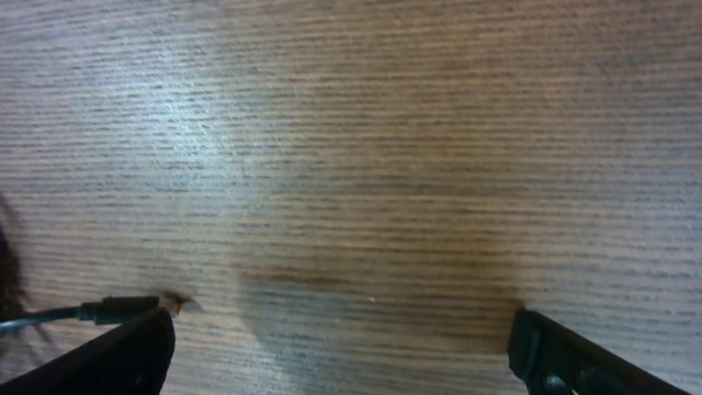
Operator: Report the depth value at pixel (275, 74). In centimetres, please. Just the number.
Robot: 10.0
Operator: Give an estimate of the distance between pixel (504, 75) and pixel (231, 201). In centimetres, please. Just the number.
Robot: 8.4
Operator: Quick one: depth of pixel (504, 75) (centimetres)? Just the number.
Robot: 8.9
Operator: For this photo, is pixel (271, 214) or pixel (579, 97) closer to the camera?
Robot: pixel (579, 97)
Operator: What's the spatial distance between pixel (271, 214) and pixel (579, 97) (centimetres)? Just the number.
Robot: 8.7
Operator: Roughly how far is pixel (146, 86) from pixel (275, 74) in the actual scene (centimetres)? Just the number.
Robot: 4.3
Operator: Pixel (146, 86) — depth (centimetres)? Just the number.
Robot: 10.9
